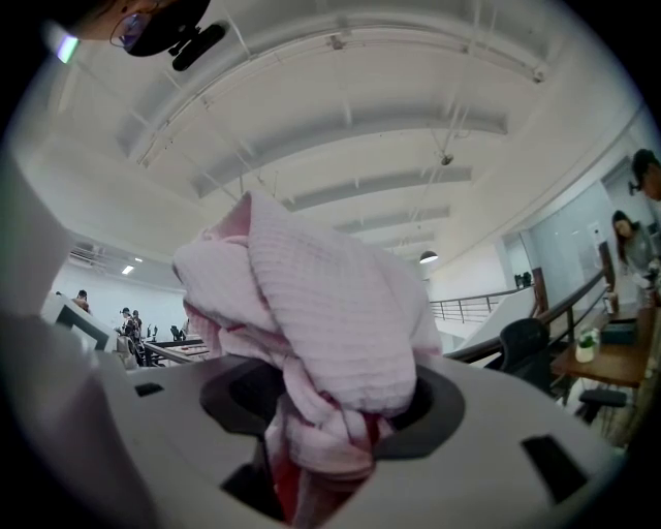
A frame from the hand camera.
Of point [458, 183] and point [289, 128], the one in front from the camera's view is point [289, 128].
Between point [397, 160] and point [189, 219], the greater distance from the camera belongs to point [397, 160].
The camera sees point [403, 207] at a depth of 386cm.
